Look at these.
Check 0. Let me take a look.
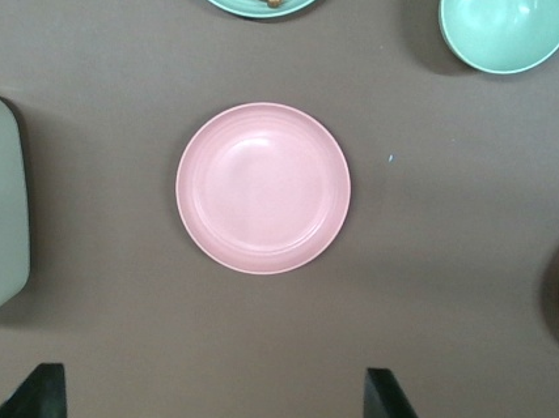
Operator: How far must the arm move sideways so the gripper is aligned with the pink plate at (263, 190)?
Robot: right by 2.9 cm
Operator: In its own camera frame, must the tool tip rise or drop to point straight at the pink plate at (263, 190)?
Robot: up
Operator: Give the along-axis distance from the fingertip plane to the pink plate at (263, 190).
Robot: approximately 44.1 cm
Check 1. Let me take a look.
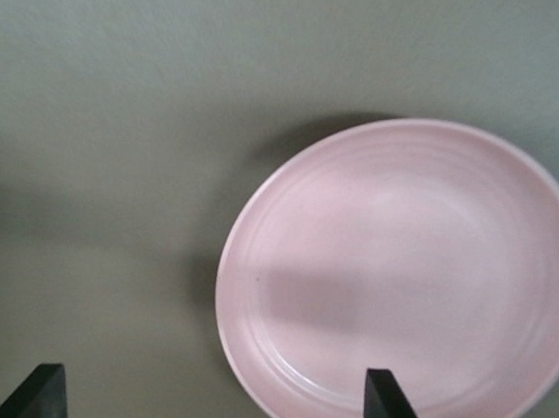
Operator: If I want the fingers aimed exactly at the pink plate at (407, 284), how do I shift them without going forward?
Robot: right by 10.3 cm; up by 0.4 cm
